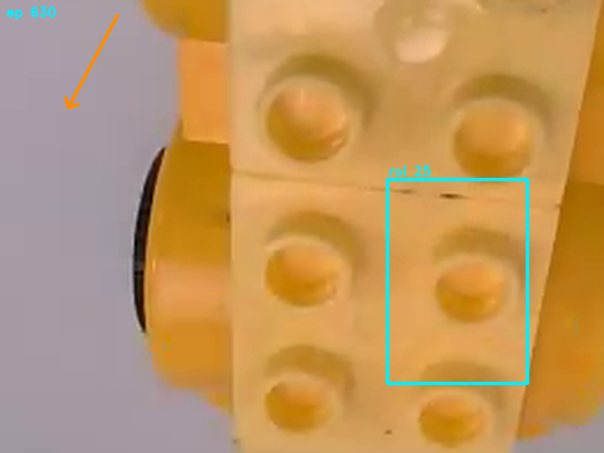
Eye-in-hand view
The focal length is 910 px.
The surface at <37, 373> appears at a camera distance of 16 cm.
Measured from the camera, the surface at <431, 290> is 9 cm away.
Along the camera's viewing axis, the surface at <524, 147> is 8 cm out.
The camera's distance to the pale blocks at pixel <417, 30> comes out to 8 cm.
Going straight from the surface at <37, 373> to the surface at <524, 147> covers 11 cm.
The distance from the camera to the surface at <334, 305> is 9 cm.
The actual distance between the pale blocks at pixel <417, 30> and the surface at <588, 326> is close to 4 cm.
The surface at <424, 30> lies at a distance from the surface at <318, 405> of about 4 cm.
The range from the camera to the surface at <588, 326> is 10 cm.
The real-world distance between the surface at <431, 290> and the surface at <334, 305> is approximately 1 cm.
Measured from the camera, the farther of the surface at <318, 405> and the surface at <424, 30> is the surface at <318, 405>.
